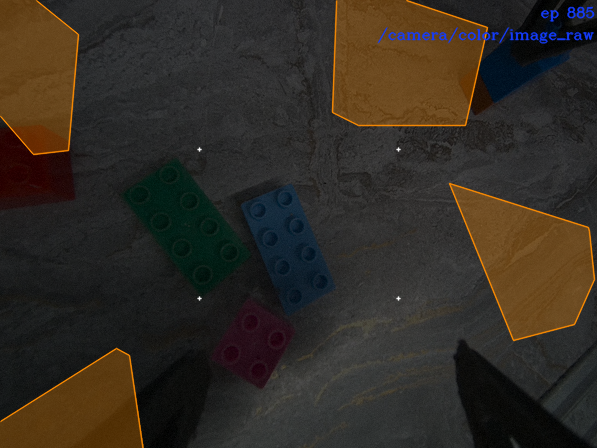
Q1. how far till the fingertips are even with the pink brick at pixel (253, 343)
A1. 3.4 centimetres

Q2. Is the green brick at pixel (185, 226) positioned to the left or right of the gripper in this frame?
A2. left

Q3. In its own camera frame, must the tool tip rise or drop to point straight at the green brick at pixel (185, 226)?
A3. up

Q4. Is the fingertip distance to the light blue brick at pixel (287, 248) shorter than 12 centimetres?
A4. yes

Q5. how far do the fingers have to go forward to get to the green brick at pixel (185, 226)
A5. 5.8 centimetres

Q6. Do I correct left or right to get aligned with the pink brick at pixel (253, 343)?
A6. left

